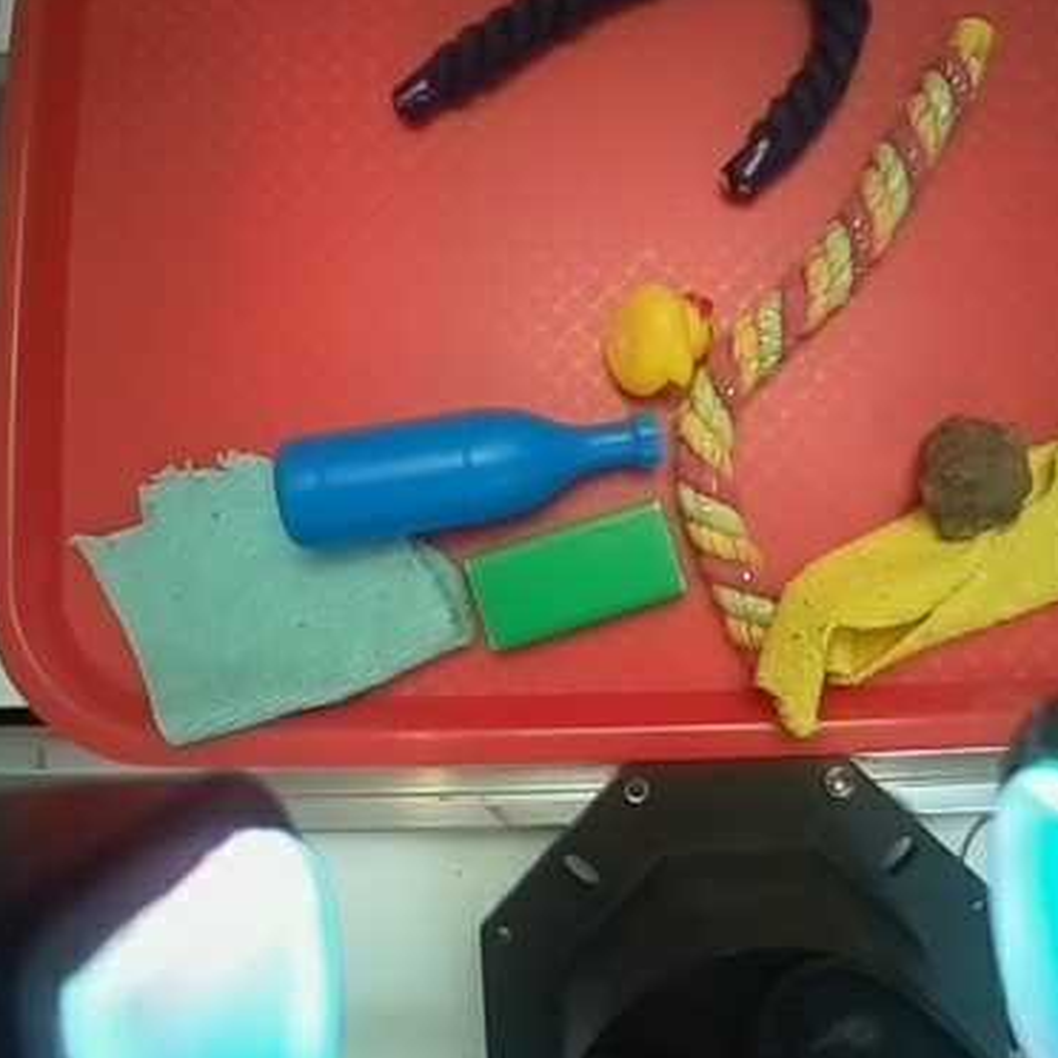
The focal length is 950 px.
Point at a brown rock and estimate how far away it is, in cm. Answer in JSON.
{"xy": [971, 469], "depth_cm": 28.2}
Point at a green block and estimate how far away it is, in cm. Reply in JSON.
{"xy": [574, 580], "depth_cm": 28.0}
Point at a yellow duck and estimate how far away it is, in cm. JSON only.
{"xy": [648, 337], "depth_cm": 27.9}
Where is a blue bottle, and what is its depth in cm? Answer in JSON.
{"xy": [443, 474], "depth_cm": 26.7}
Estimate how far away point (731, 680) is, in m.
0.291
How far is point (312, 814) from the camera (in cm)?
28.5
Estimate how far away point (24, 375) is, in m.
0.281
